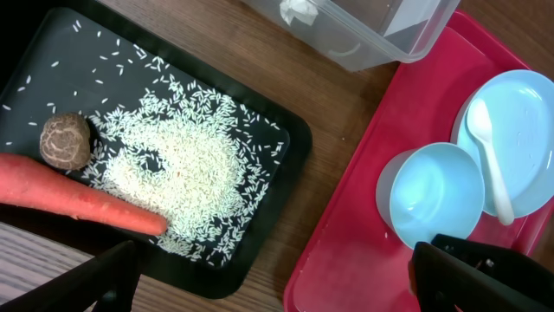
In a 1x2 grid whose cells are indexed by increasing x, which cell contains the carrot, column 1 or column 0?
column 0
Which side of the frame, right or left, is free of the carrot?
right
If we cropped this photo down to only its left half, would the part of the light blue plate at 516,94 still be in it?
no
